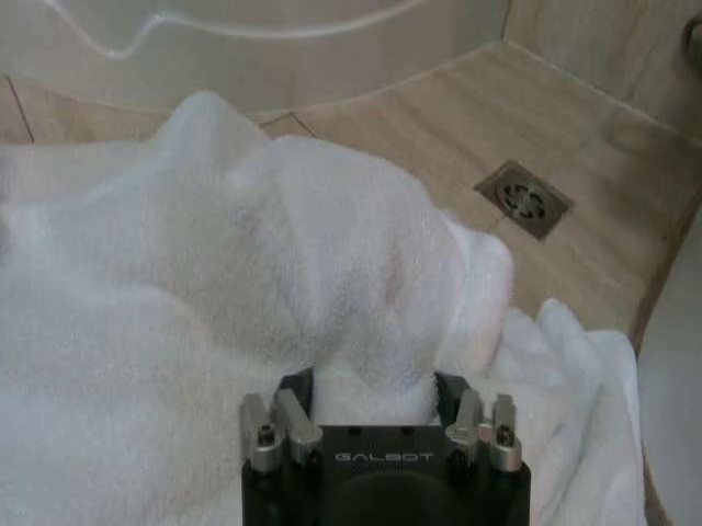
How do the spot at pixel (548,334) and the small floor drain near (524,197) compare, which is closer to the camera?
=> spot at pixel (548,334)
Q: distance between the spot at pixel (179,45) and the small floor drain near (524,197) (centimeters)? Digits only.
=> 48.4
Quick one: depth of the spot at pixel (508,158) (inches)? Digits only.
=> 21.0
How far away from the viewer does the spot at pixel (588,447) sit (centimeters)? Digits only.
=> 25.1
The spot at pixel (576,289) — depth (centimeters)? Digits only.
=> 40.5
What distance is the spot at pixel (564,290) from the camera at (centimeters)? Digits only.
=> 40.1
